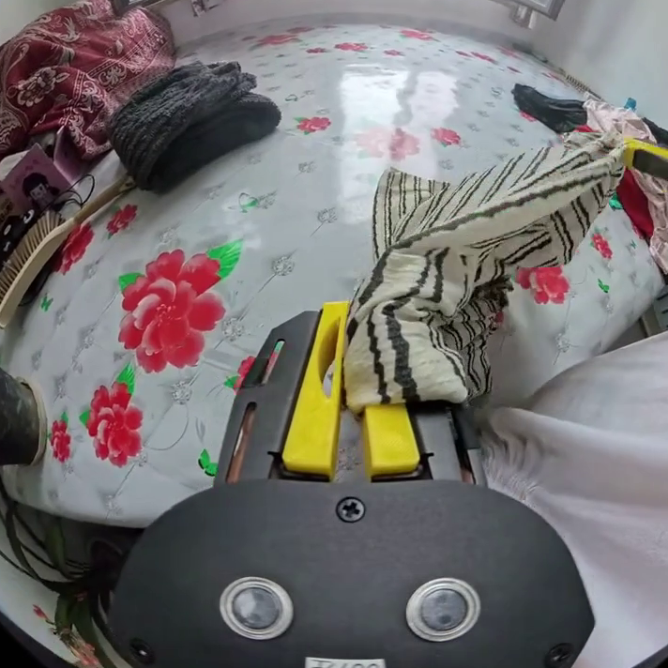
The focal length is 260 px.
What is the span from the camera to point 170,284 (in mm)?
413

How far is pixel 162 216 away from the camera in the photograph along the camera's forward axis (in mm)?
458

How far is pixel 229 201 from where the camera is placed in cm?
46.2

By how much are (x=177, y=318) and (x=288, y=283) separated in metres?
0.196

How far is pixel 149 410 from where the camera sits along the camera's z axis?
0.358m

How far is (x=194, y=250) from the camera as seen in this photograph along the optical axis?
43.0 centimetres

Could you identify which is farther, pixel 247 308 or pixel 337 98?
pixel 337 98

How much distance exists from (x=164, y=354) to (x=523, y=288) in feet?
2.057

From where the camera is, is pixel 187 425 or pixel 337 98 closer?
pixel 187 425

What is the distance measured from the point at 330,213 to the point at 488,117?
27.18 inches

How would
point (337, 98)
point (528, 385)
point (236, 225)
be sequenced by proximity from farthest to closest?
1. point (337, 98)
2. point (236, 225)
3. point (528, 385)

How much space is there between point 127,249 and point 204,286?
237 millimetres

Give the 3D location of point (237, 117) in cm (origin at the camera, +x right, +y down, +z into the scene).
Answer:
(-23.5, -48.5, 45.6)

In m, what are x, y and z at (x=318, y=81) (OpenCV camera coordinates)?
(-0.072, -0.826, 0.618)

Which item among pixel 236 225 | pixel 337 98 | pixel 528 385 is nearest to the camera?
pixel 528 385

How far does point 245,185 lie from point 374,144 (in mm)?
314

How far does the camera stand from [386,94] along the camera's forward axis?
0.588 metres

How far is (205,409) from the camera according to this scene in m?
0.358

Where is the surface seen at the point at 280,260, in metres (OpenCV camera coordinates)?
(-0.091, -0.121, 0.422)

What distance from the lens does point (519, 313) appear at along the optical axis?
0.382 meters

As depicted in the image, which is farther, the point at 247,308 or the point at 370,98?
the point at 370,98

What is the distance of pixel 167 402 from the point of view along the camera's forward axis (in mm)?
363

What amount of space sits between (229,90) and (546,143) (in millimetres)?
972
